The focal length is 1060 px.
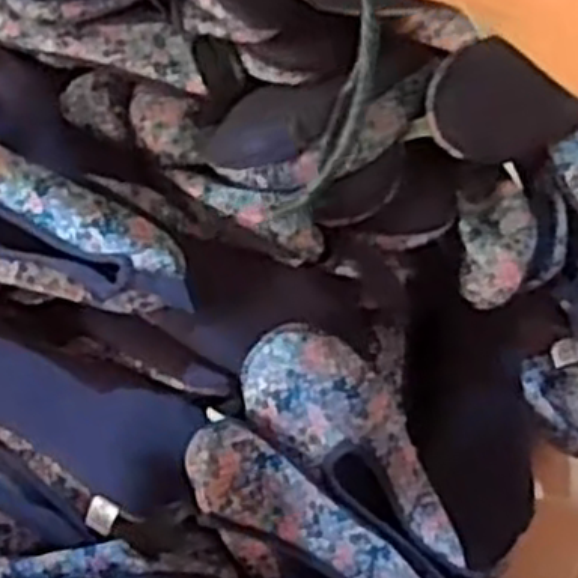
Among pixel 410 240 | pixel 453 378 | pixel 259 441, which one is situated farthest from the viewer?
pixel 453 378

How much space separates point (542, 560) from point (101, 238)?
0.512 metres

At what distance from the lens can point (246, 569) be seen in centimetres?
77.2

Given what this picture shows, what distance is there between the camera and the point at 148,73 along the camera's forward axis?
2.746 feet

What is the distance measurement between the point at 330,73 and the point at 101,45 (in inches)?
6.97

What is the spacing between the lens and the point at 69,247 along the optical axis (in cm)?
74.3

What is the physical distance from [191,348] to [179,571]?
0.166 metres

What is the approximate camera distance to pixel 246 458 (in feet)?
2.442

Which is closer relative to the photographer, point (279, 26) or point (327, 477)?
point (327, 477)

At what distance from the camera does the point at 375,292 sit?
2.731ft

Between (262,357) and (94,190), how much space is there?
172mm

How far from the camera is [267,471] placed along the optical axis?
750 mm

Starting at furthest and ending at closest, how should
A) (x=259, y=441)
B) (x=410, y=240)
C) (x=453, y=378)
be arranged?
(x=453, y=378), (x=410, y=240), (x=259, y=441)

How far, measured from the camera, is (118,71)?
2.831 ft

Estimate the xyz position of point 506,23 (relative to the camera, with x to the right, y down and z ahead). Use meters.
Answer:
(0.081, -0.099, 0.419)

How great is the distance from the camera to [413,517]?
0.818 m

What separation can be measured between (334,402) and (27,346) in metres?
0.236

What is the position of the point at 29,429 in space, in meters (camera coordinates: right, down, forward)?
(-0.196, 0.106, 0.789)

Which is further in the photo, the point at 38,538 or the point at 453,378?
the point at 453,378

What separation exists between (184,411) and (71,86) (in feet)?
0.910

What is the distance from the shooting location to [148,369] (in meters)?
0.811

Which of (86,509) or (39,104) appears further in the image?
(39,104)

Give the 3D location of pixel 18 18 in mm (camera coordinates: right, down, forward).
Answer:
(-204, -202, 821)
